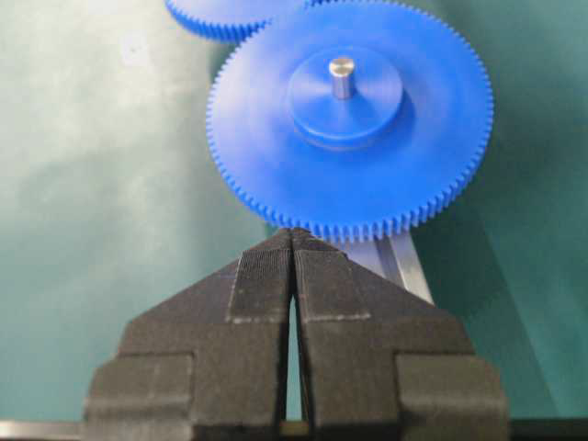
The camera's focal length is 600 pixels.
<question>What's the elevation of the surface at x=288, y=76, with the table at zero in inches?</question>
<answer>approximately 2.1 in</answer>
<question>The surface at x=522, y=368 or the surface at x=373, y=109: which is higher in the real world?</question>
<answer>the surface at x=373, y=109</answer>
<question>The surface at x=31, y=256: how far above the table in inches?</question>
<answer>approximately 0.0 in</answer>
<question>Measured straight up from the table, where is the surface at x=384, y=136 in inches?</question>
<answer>approximately 2.1 in</answer>
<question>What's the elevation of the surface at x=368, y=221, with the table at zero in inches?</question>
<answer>approximately 2.0 in</answer>
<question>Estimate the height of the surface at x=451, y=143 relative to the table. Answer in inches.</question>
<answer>approximately 2.0 in</answer>
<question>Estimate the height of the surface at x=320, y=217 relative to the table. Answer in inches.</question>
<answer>approximately 2.0 in</answer>
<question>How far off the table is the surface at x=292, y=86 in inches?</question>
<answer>approximately 2.4 in</answer>
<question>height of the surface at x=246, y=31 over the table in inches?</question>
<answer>approximately 1.3 in</answer>
